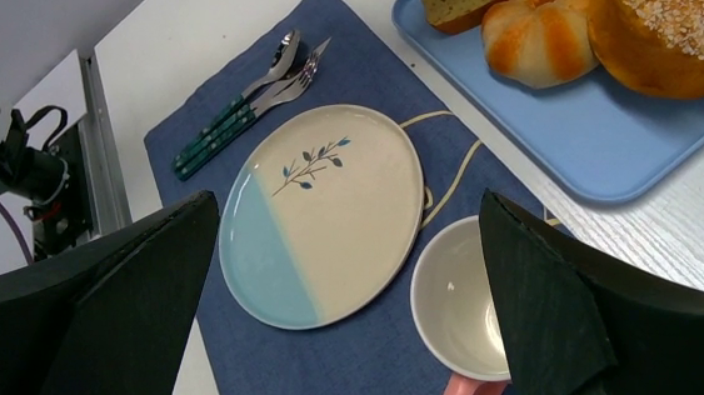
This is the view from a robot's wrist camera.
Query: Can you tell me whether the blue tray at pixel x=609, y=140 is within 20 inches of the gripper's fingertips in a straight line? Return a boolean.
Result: true
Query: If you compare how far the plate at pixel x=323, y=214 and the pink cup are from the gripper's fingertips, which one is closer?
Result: pink cup
